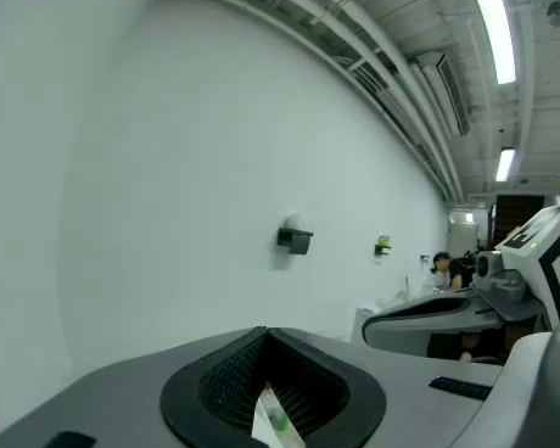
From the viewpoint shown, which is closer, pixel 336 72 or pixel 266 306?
pixel 266 306

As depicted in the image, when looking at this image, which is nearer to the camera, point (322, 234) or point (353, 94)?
point (322, 234)

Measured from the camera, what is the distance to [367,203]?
5.112 feet

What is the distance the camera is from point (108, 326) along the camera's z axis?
53.3 cm

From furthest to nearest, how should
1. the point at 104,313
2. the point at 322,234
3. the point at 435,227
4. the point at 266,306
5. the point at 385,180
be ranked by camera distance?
1. the point at 435,227
2. the point at 385,180
3. the point at 322,234
4. the point at 266,306
5. the point at 104,313

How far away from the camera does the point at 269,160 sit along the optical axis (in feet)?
3.249

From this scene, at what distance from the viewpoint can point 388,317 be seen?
0.443ft

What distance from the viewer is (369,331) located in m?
0.131

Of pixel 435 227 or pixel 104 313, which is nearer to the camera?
pixel 104 313

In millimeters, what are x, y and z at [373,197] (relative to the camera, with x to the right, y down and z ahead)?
(853, -246, 1618)

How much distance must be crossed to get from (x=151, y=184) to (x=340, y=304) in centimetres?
150.5

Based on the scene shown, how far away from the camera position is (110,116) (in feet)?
1.772

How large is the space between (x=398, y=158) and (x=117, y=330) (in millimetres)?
2882

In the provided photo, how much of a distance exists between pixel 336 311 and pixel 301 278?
1.751ft

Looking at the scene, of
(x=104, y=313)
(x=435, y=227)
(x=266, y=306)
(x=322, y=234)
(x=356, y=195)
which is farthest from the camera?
(x=435, y=227)

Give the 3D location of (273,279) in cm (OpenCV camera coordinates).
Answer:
(-3.5, 31.5, 101.8)

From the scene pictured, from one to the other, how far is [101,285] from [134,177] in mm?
476

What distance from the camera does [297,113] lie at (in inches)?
43.43

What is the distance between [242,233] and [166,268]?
1.310 feet

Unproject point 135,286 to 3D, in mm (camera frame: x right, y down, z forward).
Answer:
(-608, 260, 620)

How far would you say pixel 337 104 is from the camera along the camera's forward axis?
1.345m

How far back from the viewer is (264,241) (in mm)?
983

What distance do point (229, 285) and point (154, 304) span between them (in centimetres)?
37.0
